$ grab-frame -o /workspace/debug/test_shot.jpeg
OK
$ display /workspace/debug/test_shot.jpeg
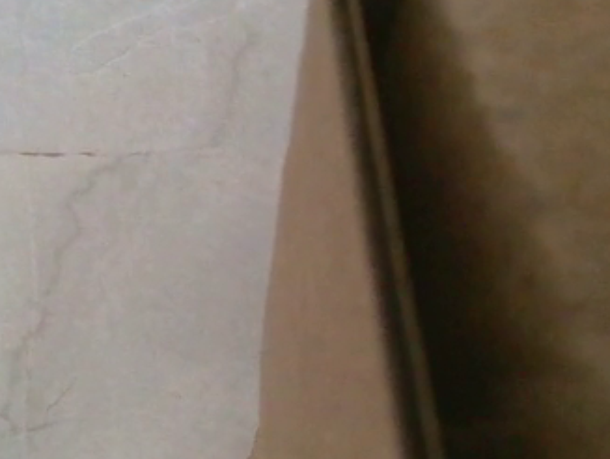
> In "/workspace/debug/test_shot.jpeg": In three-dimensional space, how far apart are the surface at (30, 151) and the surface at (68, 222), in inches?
0.9
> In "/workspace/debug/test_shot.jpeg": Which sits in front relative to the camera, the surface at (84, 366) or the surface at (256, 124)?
surface at (84, 366)
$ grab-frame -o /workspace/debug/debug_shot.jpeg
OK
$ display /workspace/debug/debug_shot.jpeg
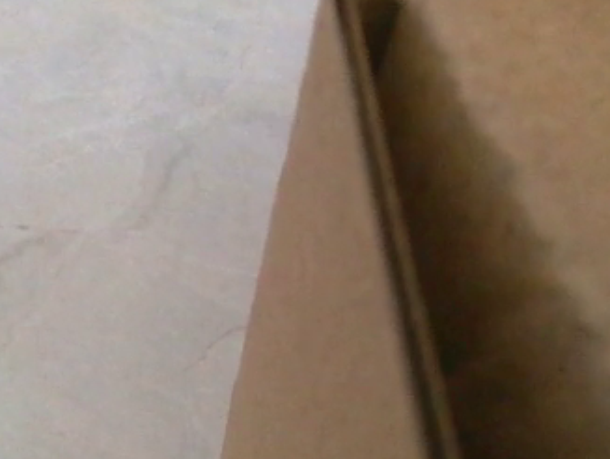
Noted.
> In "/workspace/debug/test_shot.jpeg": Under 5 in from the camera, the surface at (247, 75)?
No
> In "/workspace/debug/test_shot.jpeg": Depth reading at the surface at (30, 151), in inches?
7.1
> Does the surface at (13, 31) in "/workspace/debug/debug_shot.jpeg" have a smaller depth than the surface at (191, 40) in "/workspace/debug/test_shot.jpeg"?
No
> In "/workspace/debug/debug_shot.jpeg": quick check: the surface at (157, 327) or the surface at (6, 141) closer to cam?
surface at (157, 327)
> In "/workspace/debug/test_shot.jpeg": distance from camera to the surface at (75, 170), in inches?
7.1
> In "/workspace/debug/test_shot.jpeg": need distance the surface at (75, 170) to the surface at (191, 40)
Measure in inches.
2.1
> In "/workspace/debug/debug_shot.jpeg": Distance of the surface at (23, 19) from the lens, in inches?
10.6
